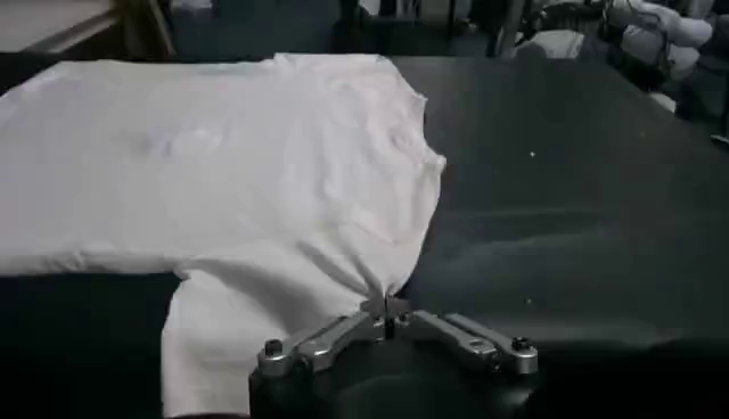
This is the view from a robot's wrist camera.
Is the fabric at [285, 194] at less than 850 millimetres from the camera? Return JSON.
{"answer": true}

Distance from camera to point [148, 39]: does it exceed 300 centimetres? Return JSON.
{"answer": false}

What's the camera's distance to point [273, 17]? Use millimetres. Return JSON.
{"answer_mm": 3914}

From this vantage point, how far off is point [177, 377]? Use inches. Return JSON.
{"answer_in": 9}

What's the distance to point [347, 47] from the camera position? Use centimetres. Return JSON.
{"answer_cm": 167}

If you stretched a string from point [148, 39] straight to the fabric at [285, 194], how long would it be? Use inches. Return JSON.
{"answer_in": 45}

